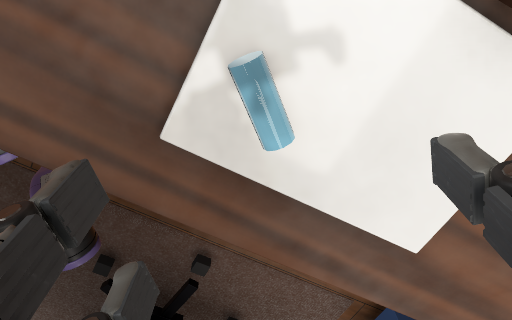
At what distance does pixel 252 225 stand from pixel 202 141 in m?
0.085

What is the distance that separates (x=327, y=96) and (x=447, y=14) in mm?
81

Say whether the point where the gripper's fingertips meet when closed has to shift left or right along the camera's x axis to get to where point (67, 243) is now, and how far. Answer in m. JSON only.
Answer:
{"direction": "left", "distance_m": 0.070}

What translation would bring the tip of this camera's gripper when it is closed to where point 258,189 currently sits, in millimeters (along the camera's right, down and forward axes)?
(-5, 7, 124)

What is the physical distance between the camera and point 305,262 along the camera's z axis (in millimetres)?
312

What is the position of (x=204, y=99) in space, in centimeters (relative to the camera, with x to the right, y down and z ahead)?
(-3.2, -3.8, 23.4)

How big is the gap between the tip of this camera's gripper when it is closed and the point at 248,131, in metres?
0.098

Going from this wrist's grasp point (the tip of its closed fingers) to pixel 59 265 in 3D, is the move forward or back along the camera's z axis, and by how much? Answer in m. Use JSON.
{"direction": "back", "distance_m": 0.038}

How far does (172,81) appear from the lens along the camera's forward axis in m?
0.238

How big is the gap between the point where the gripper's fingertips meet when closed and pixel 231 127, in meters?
0.099

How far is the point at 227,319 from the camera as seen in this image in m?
1.370

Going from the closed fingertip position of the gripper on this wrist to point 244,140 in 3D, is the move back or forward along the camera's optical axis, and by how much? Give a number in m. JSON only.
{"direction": "forward", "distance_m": 0.094}

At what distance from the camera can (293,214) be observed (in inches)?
11.36

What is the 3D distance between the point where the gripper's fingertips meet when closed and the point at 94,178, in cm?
7.0

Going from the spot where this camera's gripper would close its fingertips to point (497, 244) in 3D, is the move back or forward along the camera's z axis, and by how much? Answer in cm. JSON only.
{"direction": "back", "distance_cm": 4.4}

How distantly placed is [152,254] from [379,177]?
3.700ft

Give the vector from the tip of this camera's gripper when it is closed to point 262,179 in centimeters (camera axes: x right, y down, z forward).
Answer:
(-0.2, -0.1, 10.8)

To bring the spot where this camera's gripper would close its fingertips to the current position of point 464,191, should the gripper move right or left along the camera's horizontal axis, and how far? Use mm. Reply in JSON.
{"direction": "right", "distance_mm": 62}

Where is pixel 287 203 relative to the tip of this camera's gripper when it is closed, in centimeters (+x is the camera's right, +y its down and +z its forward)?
(1.8, 1.8, 13.0)

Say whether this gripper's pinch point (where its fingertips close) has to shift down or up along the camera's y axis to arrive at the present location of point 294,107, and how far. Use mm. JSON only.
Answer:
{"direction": "up", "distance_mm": 49}
